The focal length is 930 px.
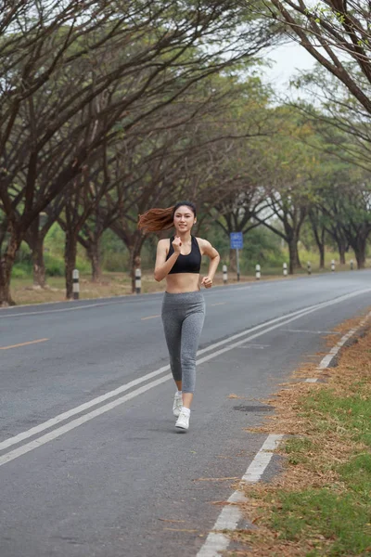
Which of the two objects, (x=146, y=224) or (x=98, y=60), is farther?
(x=98, y=60)

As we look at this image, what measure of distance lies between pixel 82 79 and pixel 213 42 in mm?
5480

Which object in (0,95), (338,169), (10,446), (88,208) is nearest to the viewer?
(10,446)

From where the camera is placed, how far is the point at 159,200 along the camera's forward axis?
44594 mm

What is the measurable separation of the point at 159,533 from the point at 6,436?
2.93 m

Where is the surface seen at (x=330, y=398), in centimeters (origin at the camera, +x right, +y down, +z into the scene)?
(151, 125, 966)

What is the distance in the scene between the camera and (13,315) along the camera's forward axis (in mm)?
22078

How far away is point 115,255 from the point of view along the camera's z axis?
6681 cm

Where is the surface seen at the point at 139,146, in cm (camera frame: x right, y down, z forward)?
(-202, -583, 4094)

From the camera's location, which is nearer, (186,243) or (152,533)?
(152,533)

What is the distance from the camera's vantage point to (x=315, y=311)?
83.4 feet

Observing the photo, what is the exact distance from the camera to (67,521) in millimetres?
5324

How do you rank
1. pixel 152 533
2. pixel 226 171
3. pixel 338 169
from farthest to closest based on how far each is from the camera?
pixel 338 169 → pixel 226 171 → pixel 152 533

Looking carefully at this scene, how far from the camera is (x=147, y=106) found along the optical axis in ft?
101

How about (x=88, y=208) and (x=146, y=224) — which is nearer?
(x=146, y=224)

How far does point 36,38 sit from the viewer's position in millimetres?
20922

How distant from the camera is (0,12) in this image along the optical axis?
19.8m

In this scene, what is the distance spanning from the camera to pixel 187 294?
829 centimetres

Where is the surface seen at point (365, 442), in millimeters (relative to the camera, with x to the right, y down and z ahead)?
(1464, 1328, 7535)

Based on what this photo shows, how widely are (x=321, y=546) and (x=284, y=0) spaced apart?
35.5 feet

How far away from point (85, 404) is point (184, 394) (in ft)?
5.11

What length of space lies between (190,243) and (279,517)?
348 centimetres

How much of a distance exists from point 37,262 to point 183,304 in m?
31.4
